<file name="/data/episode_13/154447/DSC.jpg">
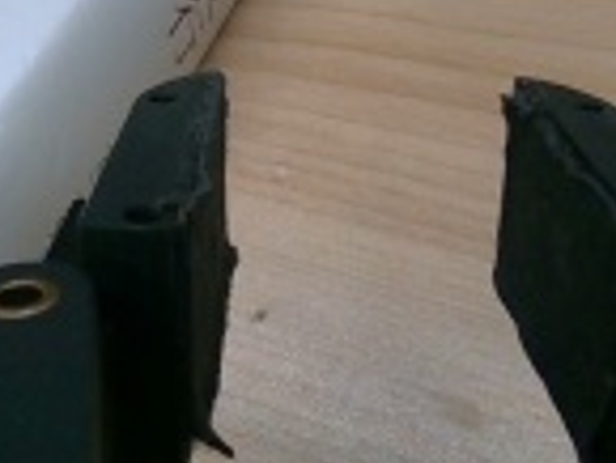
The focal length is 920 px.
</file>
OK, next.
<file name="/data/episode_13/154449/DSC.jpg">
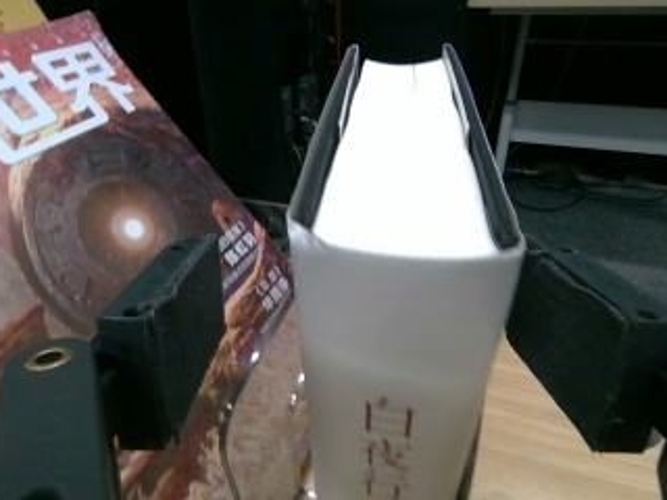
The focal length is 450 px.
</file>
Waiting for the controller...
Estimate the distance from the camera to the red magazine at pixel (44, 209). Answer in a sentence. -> The distance from the camera to the red magazine at pixel (44, 209) is 18.3 centimeters.
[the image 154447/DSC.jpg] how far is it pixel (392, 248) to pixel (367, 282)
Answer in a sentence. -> From pixel (392, 248) to pixel (367, 282) it is 0.8 centimeters.
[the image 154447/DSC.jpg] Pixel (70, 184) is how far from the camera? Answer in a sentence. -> From where the picture was taken, pixel (70, 184) is about 13.4 centimeters away.
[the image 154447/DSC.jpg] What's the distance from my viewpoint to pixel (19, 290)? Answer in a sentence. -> Pixel (19, 290) sits 7.4 centimeters from the camera.
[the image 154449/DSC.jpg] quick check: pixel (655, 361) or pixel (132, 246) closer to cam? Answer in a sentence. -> The nearer to the camera, of pixel (655, 361) and pixel (132, 246), is pixel (655, 361).
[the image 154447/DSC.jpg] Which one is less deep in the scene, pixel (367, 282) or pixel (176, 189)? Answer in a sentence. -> Weighing pixel (367, 282) against pixel (176, 189) for camera distance, the nearer is pixel (176, 189).
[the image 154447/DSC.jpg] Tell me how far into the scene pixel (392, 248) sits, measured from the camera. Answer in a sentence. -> Pixel (392, 248) is at a depth of 15.4 centimeters.
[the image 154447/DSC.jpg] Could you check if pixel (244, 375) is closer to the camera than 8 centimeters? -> No.
